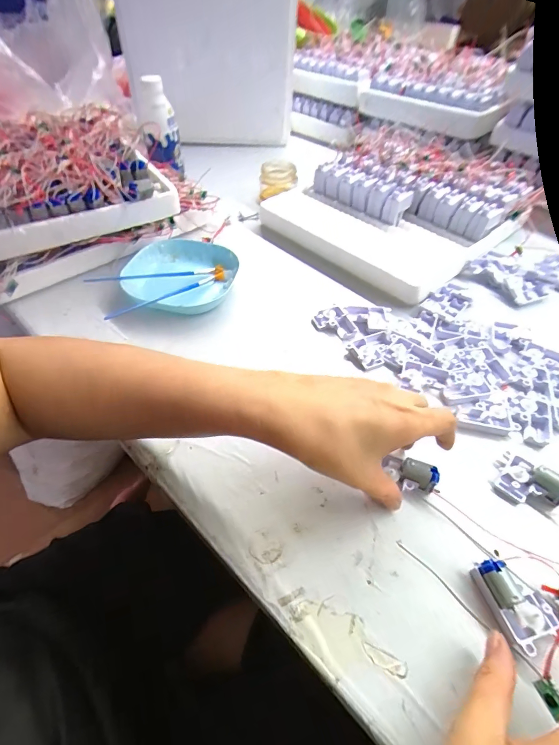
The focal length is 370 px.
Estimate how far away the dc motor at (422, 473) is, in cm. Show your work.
Opposite edges: (400, 467), (438, 482)
Physical size ≈ 3.3 cm
Size in the image = sqrt((438 - 400)^2 + (482 - 467)^2) = 41 px
Distance = focal length * physical size / size in the image = 370 * 3.3 / 41 = 29.8 cm
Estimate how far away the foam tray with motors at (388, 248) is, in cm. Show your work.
Opposite edges: (260, 202), (499, 245)
Physical size ≈ 36.1 cm
Size in the image = sqrt((499 - 260)^2 + (245 - 202)^2) = 243 px
Distance = focal length * physical size / size in the image = 370 * 36.1 / 243 = 55.0 cm
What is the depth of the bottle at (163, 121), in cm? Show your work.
Opposite edges: (156, 75), (180, 179)
Physical size ≈ 18.5 cm
Size in the image = sqrt((180 - 156)^2 + (179 - 75)^2) = 107 px
Distance = focal length * physical size / size in the image = 370 * 18.5 / 107 = 64.0 cm
